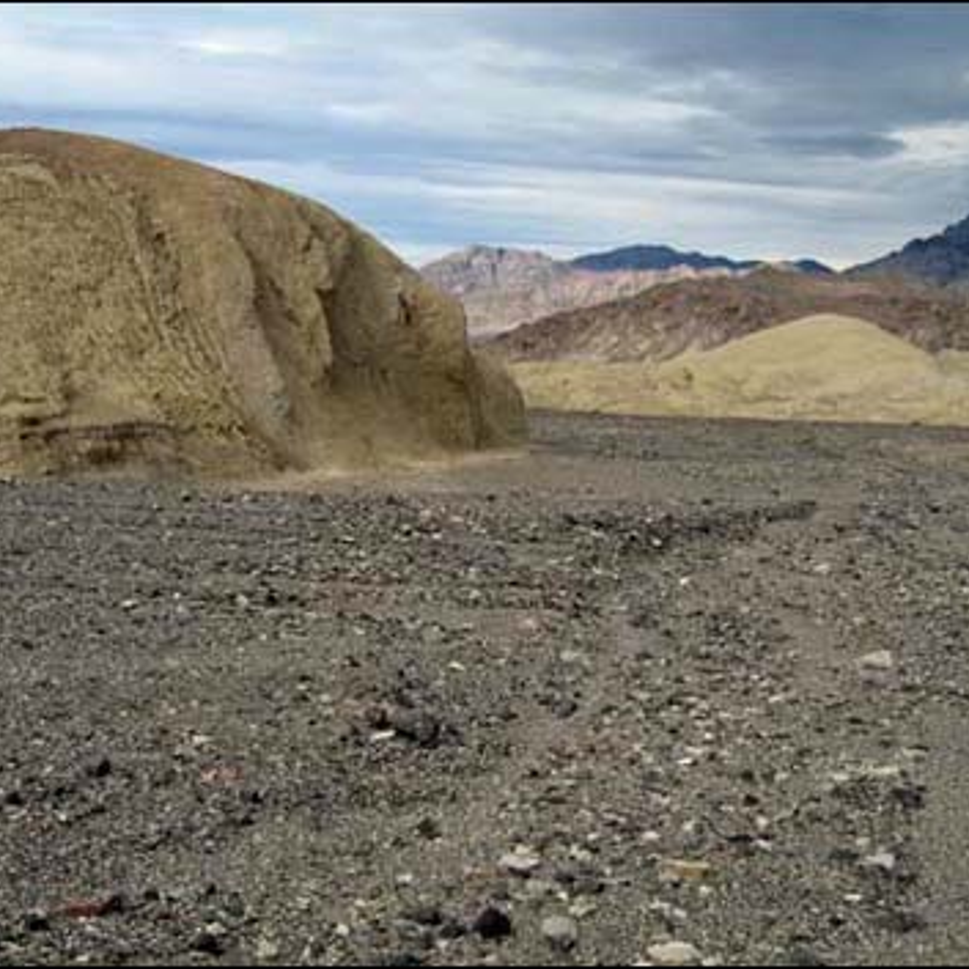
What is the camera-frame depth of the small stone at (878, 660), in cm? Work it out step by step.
Opposite edges: (857, 664), (895, 659)
Physical size across the line of sight ≈ 12.6 cm
Size in the image = √((895 - 857)² + (664 - 659)²) = 38 px
Focal length ≈ 1720 px
Depth = focal length × physical size / size in the image = 1720 × 12.6 / 38 = 570.3 cm
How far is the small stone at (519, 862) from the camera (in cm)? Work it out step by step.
Opposite edges: (498, 860), (541, 860)
Physical size across the line of sight ≈ 9.2 cm
Size in the image = 541 - 498 = 43 px
Depth = focal length × physical size / size in the image = 1720 × 9.2 / 43 = 368.0 cm
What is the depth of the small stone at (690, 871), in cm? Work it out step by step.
Opposite edges: (664, 870), (712, 870)
Physical size across the line of sight ≈ 9.9 cm
Size in the image = 712 - 664 = 48 px
Depth = focal length × physical size / size in the image = 1720 × 9.9 / 48 = 354.8 cm
